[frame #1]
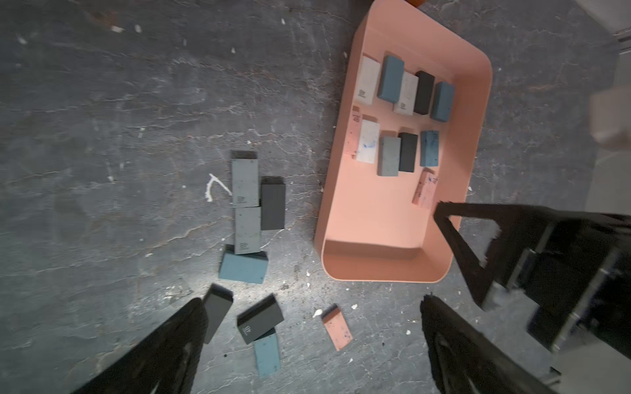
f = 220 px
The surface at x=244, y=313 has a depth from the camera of 23.6 cm.
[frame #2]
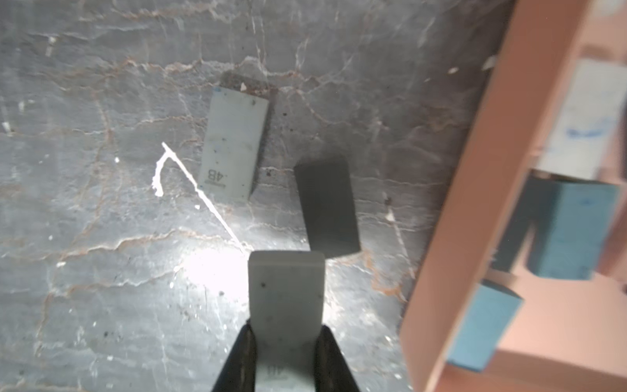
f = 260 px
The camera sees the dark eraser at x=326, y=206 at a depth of 13.3 cm.
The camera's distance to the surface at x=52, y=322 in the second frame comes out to 13.6 cm.
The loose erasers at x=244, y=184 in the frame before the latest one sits 21.1 cm from the camera.
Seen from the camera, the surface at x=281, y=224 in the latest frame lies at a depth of 13.6 cm.
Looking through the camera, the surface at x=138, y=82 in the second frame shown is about 11.3 cm away.
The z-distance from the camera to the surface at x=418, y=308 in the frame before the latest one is 32.8 cm.
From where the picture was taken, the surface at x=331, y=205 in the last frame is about 13.2 cm away.
